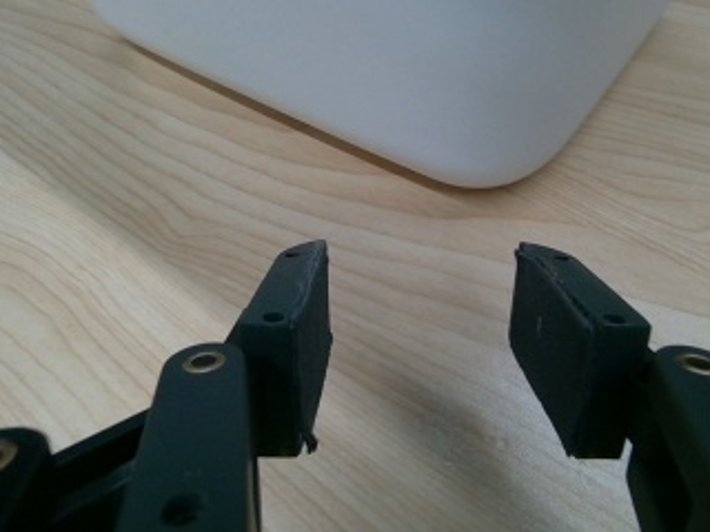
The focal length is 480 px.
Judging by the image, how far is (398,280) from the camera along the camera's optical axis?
155 millimetres

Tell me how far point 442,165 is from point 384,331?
0.185 ft

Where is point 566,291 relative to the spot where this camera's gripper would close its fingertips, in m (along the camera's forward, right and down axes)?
(-0.031, 0.021, -0.002)

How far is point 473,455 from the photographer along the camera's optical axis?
0.123 metres

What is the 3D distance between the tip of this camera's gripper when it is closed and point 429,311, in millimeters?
37

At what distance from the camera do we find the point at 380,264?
0.522ft

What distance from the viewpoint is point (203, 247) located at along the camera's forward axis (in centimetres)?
17.4

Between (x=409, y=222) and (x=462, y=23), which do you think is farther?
(x=409, y=222)

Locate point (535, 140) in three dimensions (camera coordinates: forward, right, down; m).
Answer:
(0.142, 0.054, -0.038)

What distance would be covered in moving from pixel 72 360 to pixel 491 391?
12.8 centimetres

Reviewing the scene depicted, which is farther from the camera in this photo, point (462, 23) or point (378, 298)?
point (378, 298)

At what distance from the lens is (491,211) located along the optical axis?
165mm

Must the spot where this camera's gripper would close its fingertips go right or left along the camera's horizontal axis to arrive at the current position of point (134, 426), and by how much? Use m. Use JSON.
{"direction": "left", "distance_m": 0.046}

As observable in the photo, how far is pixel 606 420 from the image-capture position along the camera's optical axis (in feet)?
0.241

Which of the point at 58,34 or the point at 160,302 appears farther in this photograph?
the point at 58,34

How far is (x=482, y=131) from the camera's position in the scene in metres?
0.139

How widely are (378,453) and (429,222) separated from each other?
0.078 m

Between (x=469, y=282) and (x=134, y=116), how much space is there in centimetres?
16.9

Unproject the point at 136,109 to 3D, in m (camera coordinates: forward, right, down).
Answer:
(0.225, -0.099, -0.071)

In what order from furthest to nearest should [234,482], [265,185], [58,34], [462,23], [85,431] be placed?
[58,34]
[265,185]
[85,431]
[462,23]
[234,482]

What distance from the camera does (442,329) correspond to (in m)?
0.143

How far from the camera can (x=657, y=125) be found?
177 millimetres

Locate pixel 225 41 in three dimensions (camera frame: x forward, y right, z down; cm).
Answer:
(18.1, -4.8, -8.4)

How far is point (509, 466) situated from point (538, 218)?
0.270 feet

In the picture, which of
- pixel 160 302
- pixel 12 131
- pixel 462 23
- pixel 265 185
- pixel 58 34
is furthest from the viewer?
pixel 58 34

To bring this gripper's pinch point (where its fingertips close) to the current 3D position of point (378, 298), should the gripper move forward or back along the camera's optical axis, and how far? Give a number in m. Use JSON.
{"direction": "forward", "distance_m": 0.041}

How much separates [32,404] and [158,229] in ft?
0.224
